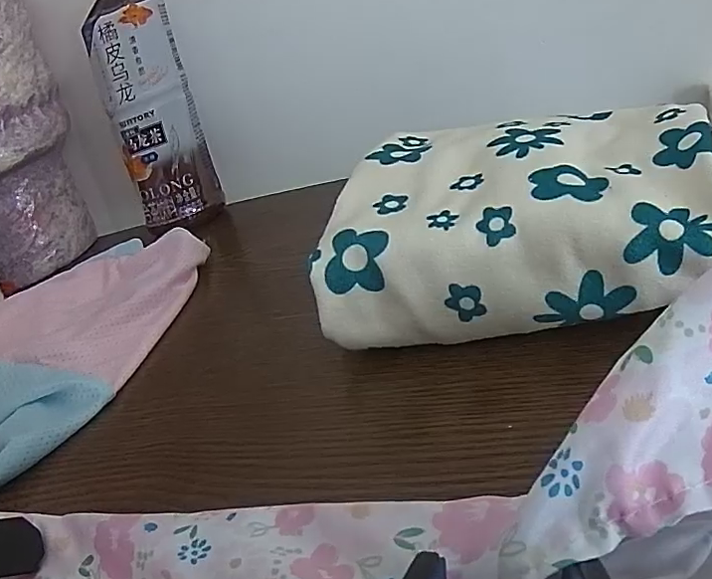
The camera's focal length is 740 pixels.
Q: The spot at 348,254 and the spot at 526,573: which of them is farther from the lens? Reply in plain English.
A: Depth comparison of the spot at 348,254 and the spot at 526,573: the farther is the spot at 348,254.
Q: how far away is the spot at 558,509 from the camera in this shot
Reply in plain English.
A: The depth of the spot at 558,509 is 128 mm.
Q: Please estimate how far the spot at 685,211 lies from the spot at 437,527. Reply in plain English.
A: distance from the spot at 685,211 to the spot at 437,527 is roughly 132 mm
